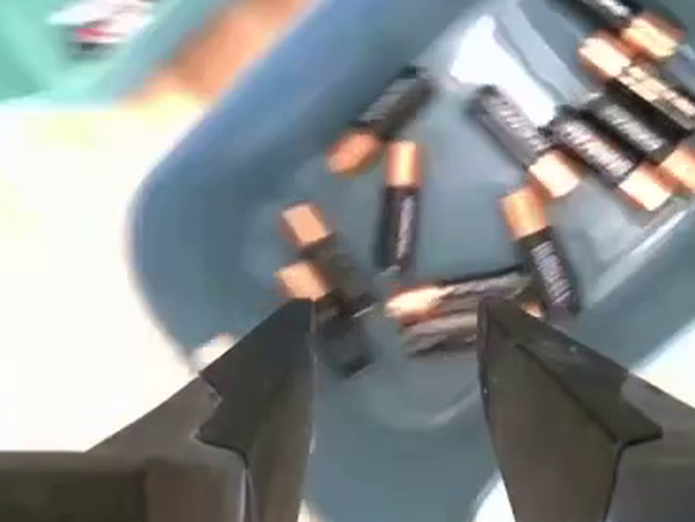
If you widened the canvas to add room next to the dark copper-ended battery near (652, 35) on the side away from the copper-topped dark battery near (407, 95), which edge would you extend, left or right? -> Right.
Which way do you tap the copper-topped dark battery near (407, 95), left or right in this view, to open the gap between it and the dark copper-ended battery near (652, 35)? -> Left.
